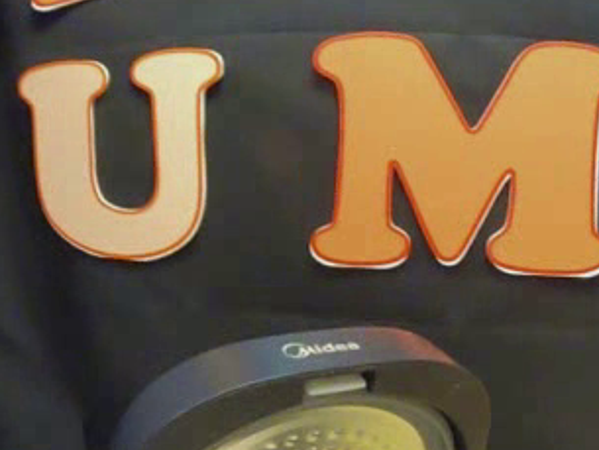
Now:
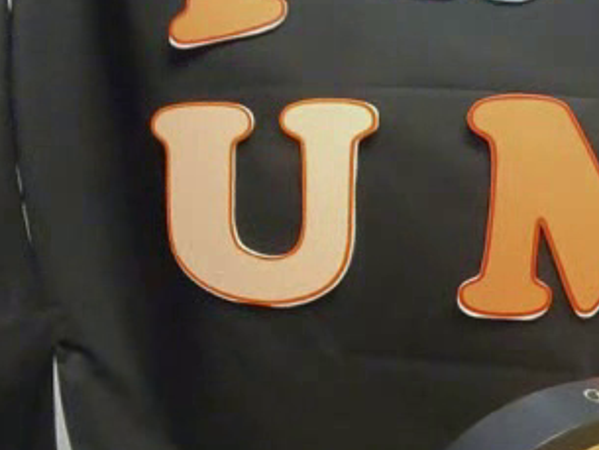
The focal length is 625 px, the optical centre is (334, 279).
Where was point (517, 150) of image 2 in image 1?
[365, 90]
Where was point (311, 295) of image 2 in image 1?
[168, 248]
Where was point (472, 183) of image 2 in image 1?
[321, 127]
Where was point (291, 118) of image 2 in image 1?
[141, 71]
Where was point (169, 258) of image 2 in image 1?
[42, 216]
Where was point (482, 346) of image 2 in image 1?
[341, 297]
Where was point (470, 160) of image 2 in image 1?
[317, 102]
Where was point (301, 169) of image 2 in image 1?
[153, 122]
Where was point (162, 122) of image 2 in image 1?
[27, 84]
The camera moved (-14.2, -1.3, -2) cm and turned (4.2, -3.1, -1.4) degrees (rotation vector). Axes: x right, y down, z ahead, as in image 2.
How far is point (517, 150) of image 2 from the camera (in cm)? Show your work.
Match in image 1: (365, 90)
Lens distortion: too large to triangulate
Depth by eye ~ 72.4 cm
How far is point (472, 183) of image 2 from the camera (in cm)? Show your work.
Match in image 1: (321, 127)
Lens distortion: too large to triangulate
Depth by eye ~ 74.5 cm
